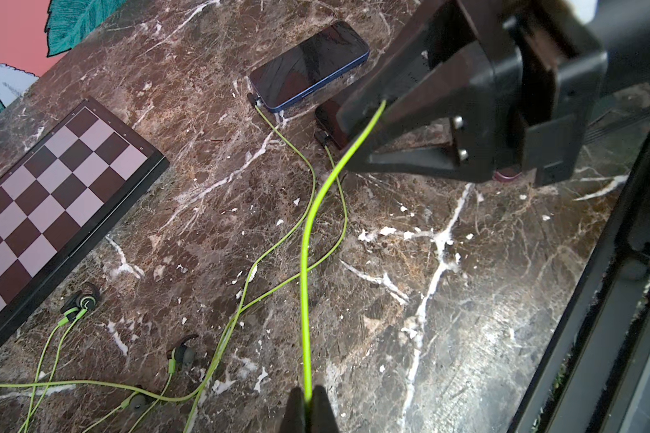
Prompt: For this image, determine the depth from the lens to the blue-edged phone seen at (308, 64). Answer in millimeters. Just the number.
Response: 357

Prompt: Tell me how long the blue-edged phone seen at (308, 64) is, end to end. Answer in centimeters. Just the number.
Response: 14.9

